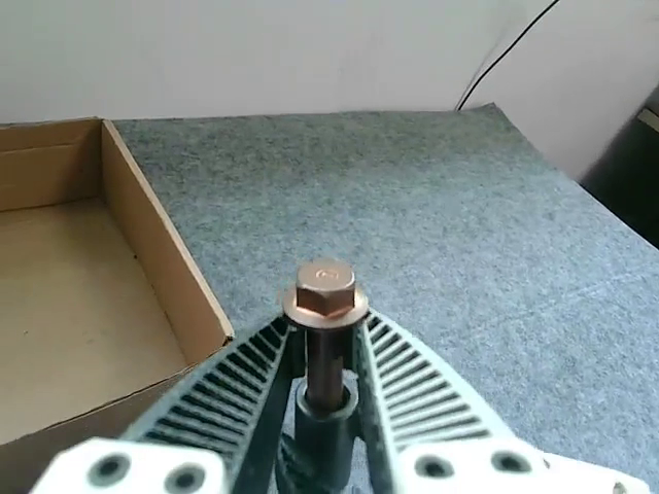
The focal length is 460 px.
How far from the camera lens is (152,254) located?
273 millimetres

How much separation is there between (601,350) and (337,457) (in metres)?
0.337

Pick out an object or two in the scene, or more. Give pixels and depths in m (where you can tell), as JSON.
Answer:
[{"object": "copper bolt", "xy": [324, 292], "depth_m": 0.116}, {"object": "thin black cable", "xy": [505, 53]}]

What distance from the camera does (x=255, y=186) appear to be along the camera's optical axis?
0.401 metres

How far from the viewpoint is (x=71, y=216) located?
312 millimetres

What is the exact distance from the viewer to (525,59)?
647 mm

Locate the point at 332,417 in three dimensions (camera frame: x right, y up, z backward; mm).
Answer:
(1, -47, -127)

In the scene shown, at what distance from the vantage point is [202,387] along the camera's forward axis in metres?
0.095

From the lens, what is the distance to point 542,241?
0.479m

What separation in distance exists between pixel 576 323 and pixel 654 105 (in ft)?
2.816

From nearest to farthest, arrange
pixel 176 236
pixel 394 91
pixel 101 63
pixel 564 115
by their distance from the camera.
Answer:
pixel 176 236 → pixel 101 63 → pixel 394 91 → pixel 564 115

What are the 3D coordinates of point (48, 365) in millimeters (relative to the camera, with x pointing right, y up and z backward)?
(-145, -62, -241)

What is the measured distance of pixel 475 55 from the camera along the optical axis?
0.590 meters

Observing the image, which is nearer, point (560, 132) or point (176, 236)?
point (176, 236)

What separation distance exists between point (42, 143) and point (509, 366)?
346 mm

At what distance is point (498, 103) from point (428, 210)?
333 millimetres

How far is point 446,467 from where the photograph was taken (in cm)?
7.2

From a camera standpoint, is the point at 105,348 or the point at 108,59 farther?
the point at 108,59
